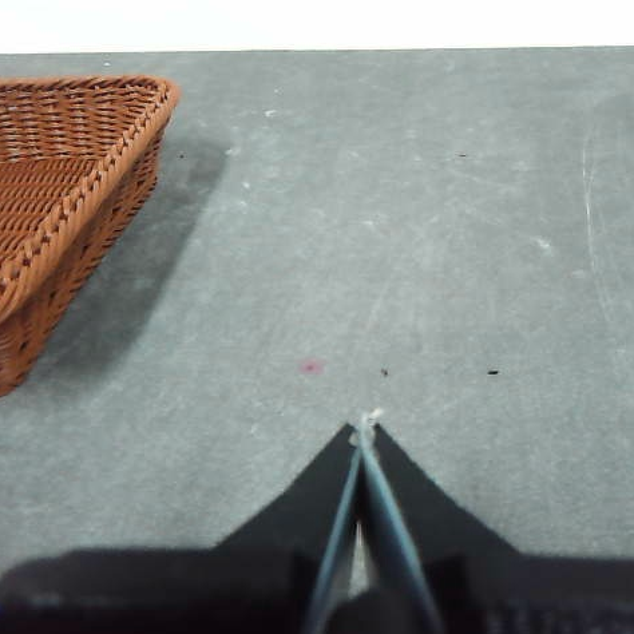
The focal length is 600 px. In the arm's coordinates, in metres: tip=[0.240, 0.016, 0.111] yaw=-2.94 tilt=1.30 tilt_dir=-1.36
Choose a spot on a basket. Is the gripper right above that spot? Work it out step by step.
Basket: pixel (24, 214)
Where the gripper would land: below the image
Error right in the image ≈ -0.228 m
Error up in the image ≈ 0.268 m
Image right, in the arm's axes = (cos(yaw), sin(yaw)) = (cos(-2.94), sin(-2.94)) = (-0.980, -0.200)
Image up, in the arm's axes = (-sin(yaw), cos(yaw)) = (0.200, -0.980)
Move = error right × image right + error up × image up = -0.228 × (-0.980, -0.200) + 0.268 × (0.200, -0.980) = (0.277, -0.217) m
Target = tip + move = (0.240, 0.016) + (0.277, -0.217) = (0.517, -0.201) m
Length of the move = √(0.277² + (-0.217)²) = 0.352 m
Lined up (within 0.02 m)? 0.352 ≥ 0.02, so no
